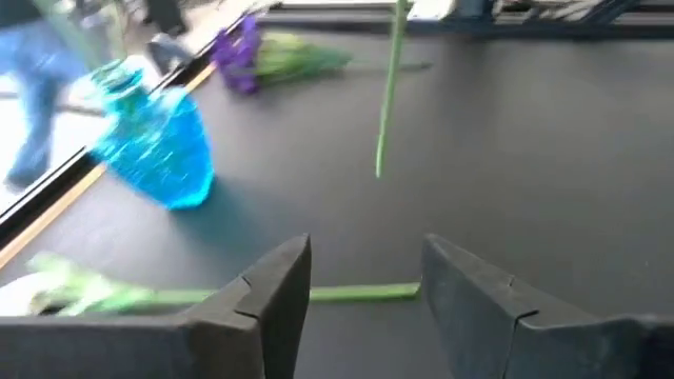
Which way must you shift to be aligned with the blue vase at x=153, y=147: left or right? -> Left!
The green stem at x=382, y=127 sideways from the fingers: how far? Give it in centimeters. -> 3.3 centimeters to the right to line up with the green stem at x=382, y=127.
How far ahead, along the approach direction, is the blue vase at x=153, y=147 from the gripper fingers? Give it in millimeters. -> It's 166 millimeters.
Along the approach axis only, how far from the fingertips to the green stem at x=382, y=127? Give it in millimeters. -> 250 millimeters or so.
